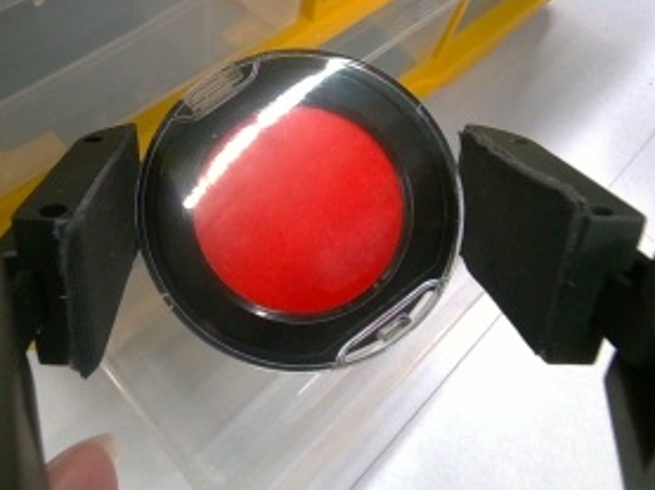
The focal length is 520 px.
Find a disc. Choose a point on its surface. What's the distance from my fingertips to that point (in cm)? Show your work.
Where the fingertips would meet: pixel (287, 183), depth ~ 10.8 cm
Disc: pixel (299, 211), depth ~ 8.9 cm
Ahead = object depth - fingertip depth = 8.9 - 10.8 = -1.9 cm
Right of the fingertips ~ 0.1 cm
Down from the fingertips ~ 0.6 cm
Total distance = sqrt(ahead**2 + right**2 + down**2) = sqrt((-1.9)**2 + 0.1**2 + 0.6**2) = 2.0 cm
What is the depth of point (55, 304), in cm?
7.6
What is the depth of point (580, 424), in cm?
23.4
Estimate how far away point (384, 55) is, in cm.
25.3
